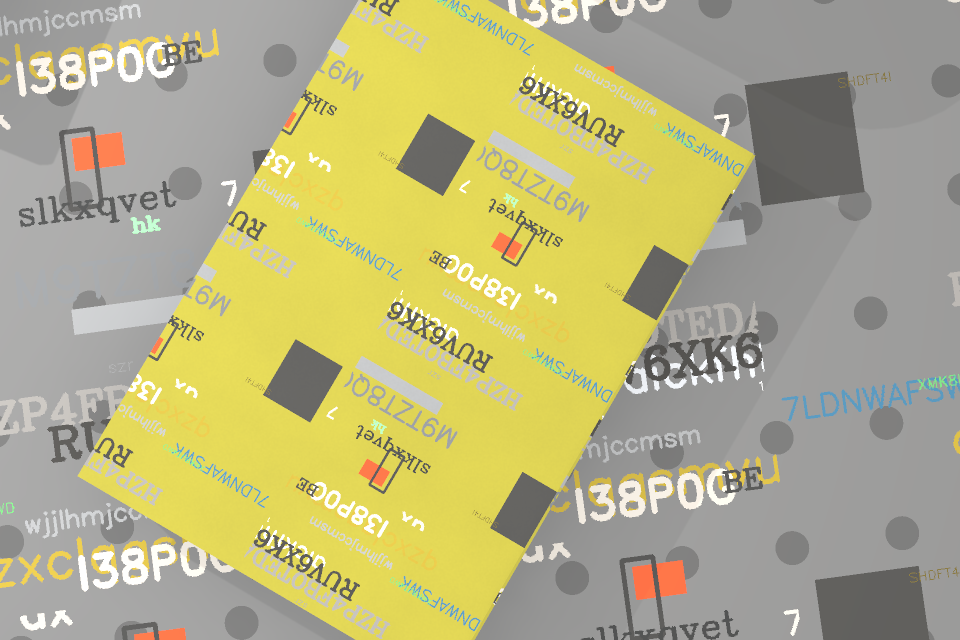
[request] Could you work out the distance between point <45, 214> and point <493, 226> (inches)? Just the number.
[reply] 6.1
[request] quick q: point <358, 636> under 50 in from the cam? (Y/N)
[reply] Y
[request] depth of point <493, 226>
Measure in inches. Just the number.
[reply] 19.3
[request] Give the depth of point <553, 235> relative to the camera. Measure in inches. Just the number.
[reply] 19.3
